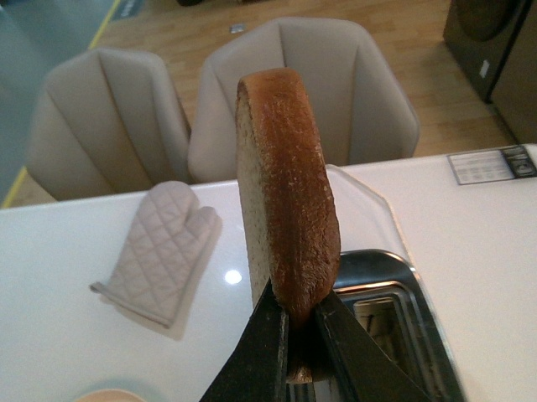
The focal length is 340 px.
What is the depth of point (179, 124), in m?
0.750
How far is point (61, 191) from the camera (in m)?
0.893
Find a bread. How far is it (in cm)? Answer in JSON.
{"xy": [290, 184], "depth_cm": 8.4}
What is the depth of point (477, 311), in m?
0.467
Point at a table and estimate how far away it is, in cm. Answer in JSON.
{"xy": [470, 235], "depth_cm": 53.2}
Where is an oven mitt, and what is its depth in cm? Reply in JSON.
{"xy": [159, 250], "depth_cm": 58.9}
